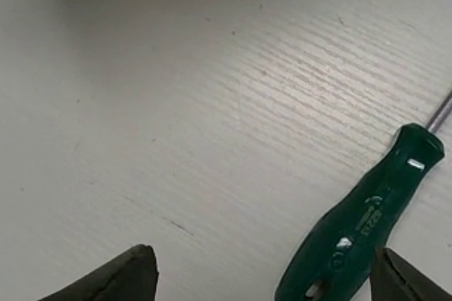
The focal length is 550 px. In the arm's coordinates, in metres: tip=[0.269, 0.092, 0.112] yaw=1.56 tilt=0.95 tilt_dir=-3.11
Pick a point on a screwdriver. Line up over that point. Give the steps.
Screwdriver: at (329, 268)
Spot straight below the gripper: (285, 248)
Error right in the image ≈ 0.020 m
Error up in the image ≈ -0.008 m
Image right, in the arm's axes = (cos(yaw), sin(yaw)) = (cos(1.56), sin(1.56)) = (0.011, 1.000)
Image up, in the arm's axes = (-sin(yaw), cos(yaw)) = (-1.000, 0.011)
Move = error right · image right + error up · image up = 0.020 · (0.011, 1.000) + (-0.008) · (-1.000, 0.011) = (0.008, 0.020) m
New position = tip + move = (0.269, 0.092) + (0.008, 0.020) = (0.277, 0.112) m
Distance to move = √(0.008² + 0.020²) = 0.022 m
Lined up before the move (within 0.02 m)? 0.022 ≥ 0.02, so no
